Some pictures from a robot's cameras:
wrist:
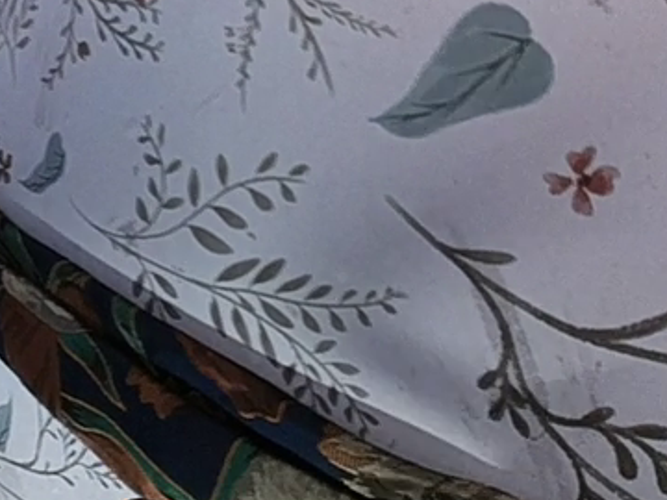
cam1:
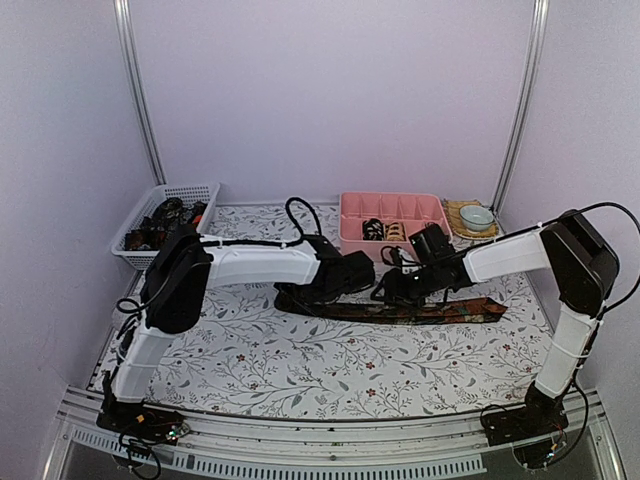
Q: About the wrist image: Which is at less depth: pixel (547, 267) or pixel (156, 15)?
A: pixel (547, 267)
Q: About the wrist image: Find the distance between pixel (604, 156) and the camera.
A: approx. 9.4 cm
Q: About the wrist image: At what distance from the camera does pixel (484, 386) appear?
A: approx. 10.9 cm
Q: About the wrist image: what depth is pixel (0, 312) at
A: approx. 17.6 cm
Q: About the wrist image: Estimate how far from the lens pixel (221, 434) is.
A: approx. 13.2 cm
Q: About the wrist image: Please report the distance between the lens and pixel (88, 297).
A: approx. 15.9 cm
